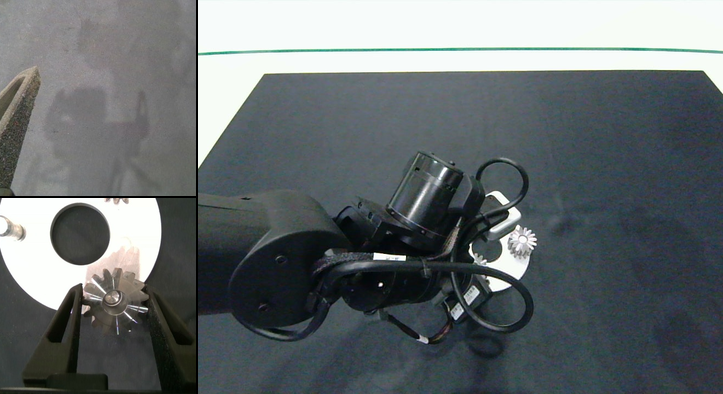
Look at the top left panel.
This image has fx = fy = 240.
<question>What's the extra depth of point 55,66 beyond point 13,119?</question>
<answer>About 8.0 inches.</answer>
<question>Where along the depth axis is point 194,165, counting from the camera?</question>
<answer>About 12.2 inches.</answer>
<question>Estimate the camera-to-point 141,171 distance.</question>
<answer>About 12.1 inches.</answer>
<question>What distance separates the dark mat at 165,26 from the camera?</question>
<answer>About 11.9 inches.</answer>
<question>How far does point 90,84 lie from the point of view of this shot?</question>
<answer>About 11.8 inches.</answer>
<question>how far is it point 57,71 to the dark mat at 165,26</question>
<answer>About 6.0 inches.</answer>
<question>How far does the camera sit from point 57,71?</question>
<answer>About 11.7 inches.</answer>
